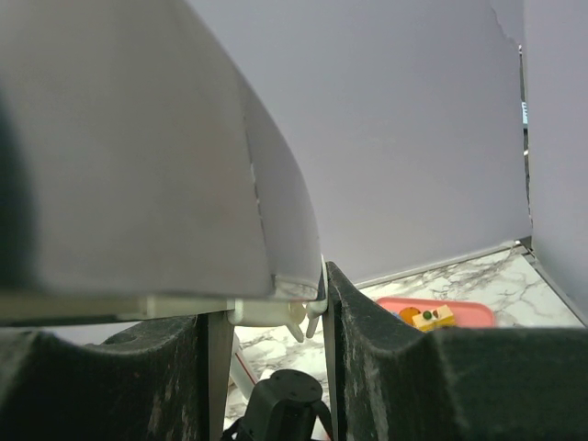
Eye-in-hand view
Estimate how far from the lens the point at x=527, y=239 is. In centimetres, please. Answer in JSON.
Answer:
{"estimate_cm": 74.3}
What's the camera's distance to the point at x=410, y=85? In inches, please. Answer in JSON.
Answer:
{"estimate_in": 23.7}
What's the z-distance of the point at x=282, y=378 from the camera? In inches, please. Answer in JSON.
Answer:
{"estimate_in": 14.7}
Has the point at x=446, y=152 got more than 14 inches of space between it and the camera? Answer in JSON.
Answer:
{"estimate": true}
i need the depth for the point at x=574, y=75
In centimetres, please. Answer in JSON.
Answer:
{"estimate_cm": 47.2}
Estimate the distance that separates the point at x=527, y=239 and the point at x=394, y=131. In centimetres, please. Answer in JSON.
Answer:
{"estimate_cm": 37.9}
